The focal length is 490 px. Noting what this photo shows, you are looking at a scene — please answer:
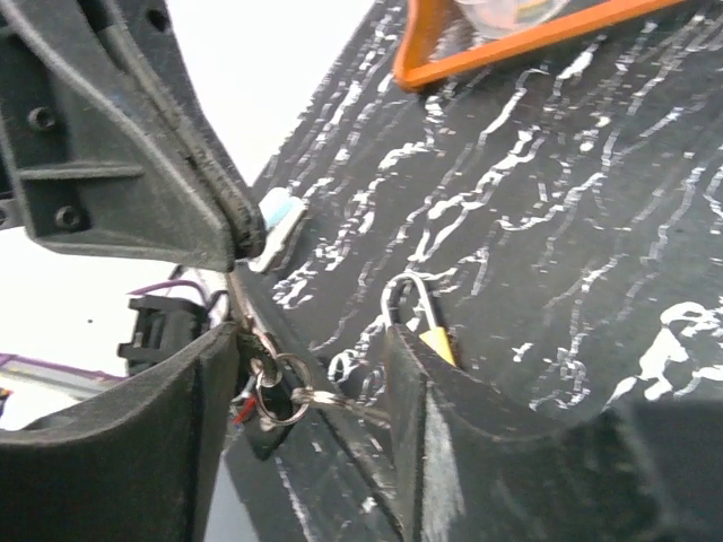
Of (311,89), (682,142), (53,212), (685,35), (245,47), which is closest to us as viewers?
(53,212)

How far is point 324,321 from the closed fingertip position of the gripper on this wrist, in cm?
35.1

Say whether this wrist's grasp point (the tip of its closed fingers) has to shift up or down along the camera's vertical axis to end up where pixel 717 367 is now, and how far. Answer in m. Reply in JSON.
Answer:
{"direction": "down", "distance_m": 0.033}

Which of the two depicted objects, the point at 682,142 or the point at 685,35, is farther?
the point at 685,35

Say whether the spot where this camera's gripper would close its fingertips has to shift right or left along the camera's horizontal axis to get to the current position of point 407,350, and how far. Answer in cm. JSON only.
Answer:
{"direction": "right", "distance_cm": 2.7}

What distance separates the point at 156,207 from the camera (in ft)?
0.406

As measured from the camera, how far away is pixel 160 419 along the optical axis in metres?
0.074

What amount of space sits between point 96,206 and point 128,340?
1.136 ft

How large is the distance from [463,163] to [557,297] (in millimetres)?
166

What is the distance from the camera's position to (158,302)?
44.7 centimetres

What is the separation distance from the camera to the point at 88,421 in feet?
0.228

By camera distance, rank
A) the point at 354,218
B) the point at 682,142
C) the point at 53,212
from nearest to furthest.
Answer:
the point at 53,212
the point at 682,142
the point at 354,218

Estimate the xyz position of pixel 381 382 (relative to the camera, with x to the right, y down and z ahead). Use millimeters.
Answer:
(4, 25, 108)

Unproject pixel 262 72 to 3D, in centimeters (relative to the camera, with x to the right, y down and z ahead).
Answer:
(-14.3, -28.7, 70.2)

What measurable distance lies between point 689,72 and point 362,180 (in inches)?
11.98

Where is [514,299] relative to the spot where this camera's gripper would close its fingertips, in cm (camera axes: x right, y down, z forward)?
(12.8, 0.2, 21.8)

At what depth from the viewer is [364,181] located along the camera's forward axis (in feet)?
1.791

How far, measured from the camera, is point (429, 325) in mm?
395

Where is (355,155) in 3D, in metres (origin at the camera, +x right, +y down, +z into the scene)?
(-0.008, -0.136, 0.577)

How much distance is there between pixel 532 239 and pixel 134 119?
1.041 feet

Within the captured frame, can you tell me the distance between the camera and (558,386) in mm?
320

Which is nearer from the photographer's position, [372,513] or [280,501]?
[372,513]

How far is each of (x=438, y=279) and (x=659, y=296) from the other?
6.46 inches

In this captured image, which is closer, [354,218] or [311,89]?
[354,218]

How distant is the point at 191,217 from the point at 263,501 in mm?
409

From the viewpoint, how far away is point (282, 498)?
438 millimetres

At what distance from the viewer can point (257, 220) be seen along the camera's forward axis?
119mm
